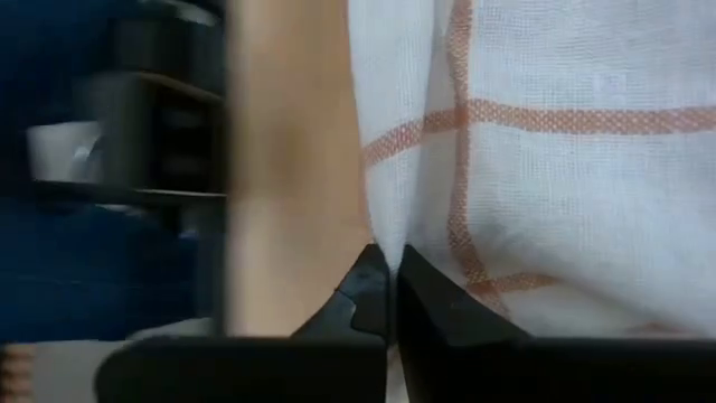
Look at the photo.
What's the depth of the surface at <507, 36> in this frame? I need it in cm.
11.1 centimetres
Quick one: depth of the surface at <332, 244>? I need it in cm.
13.8 centimetres
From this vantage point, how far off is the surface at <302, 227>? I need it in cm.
14.3 centimetres
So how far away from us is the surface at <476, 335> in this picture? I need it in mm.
58 millimetres
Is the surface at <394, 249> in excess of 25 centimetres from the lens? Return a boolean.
false
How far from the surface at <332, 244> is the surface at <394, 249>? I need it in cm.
4.3 centimetres
